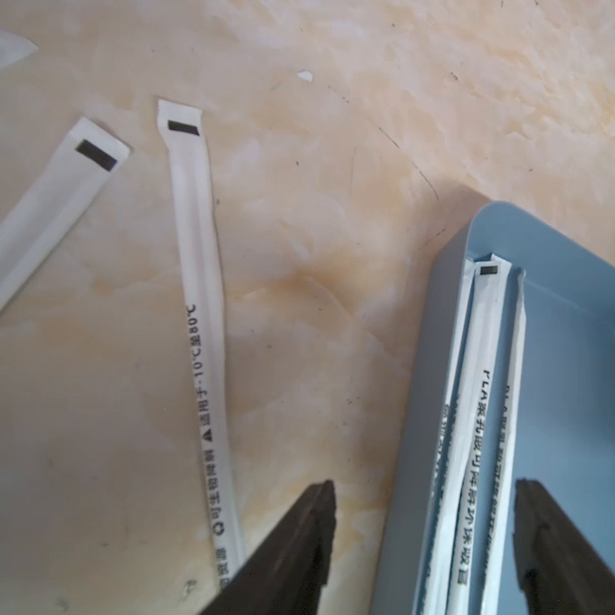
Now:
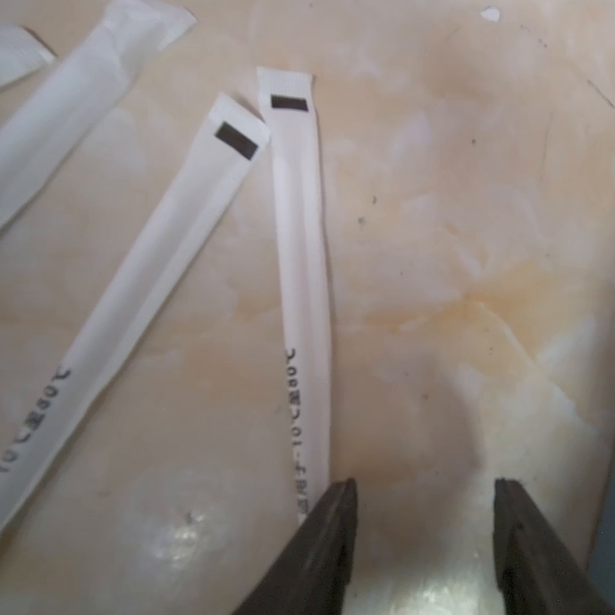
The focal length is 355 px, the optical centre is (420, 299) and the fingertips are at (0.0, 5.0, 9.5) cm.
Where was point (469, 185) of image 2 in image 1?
[295, 194]
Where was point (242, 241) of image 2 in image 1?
[97, 233]
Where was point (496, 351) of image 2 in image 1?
[324, 311]
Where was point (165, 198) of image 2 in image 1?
[26, 196]
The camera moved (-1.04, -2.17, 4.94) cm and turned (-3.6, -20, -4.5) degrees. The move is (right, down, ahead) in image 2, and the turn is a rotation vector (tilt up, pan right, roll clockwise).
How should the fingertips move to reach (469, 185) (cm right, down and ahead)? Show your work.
In image 1: (295, 194)
Lens distortion: small
With the camera's turn undone = (295, 194) rotated by (3.6, 20, 4.5) degrees = (432, 171)
Disparity in x = 432 − 469 = -37 px
Pixels from centre = 432 − 420 = 12 px
Depth = (focal length × move right − pixels from centre × move ahead) / disparity = (355 × (-1.04) − 12 × 4.94) / (-37) = (-369.2 − 59.28) / (-37) = -428.48 / (-37) = 11.6 cm
Right of the camera ≈ 1.6 cm
Down from the camera ≈ -3.5 cm
From the fingertips = (right, down, depth) − fingertips = (1.6, -3.5, 11.6) − (0.0, 5.0, 9.5) = (1.6, -8.5, 2.1) cm
Between the fingers? no
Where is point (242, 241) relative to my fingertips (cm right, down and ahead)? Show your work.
In image 1: (97, 233)
Lens distortion: small
With the camera's turn undone = (97, 233) rotated by (3.6, 20, 4.5) degrees = (277, 209)
Disparity in x = 277 − 242 = 35 px
Pixels from centre = 277 − 420 = -143 px
Depth = (focal length × move right − pixels from centre × move ahead) / disparity = (355 × (-1.04) − (-143) × 4.94) / 35 = (-369.2 − (-706.42)) / 35 = 337.22 / 35 = 9.6 cm
Right of the camera = (x − centre x) × depth / focal length = (242 − 420) × 9.6 / 355 = -4.8 cm
Down from the camera = (y − centre y) × depth / focal length = (241 − 299) × 9.6 / 355 = -1.6 cm
From the fingertips = (right, down, depth) − fingertips = (-4.8, -1.6, 9.6) − (0.0, 5.0, 9.5) = (-4.8, -6.6, 0.1) cm
Between the fingers? no
